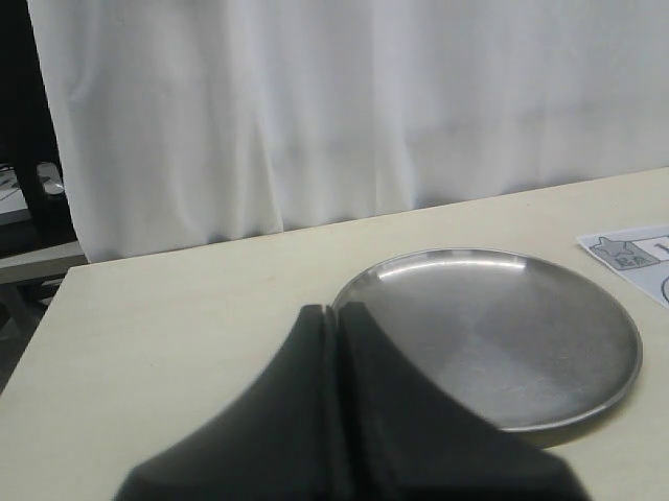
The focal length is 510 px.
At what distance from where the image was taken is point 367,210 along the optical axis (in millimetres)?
721

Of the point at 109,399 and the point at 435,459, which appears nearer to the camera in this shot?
the point at 435,459

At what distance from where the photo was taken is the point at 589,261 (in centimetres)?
55.9

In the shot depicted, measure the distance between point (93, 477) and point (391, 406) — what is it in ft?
1.181

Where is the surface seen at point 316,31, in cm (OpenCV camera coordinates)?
(-1.9, -22.8, 60.1)

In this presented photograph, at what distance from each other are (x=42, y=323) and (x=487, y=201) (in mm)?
572

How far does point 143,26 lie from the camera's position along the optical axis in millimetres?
562

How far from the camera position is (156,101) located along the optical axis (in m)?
0.596

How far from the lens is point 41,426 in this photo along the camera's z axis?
402mm

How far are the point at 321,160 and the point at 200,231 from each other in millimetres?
185

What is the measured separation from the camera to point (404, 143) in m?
0.688

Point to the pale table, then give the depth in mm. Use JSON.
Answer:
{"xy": [189, 313], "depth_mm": 534}

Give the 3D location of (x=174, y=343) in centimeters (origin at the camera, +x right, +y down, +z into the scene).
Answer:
(-14.9, 11.0, 48.7)

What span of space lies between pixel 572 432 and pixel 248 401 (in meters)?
0.338

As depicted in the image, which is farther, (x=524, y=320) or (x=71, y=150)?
(x=71, y=150)

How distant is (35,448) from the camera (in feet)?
1.256

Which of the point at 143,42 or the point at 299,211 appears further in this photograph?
the point at 299,211

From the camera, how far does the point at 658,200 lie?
68.5cm
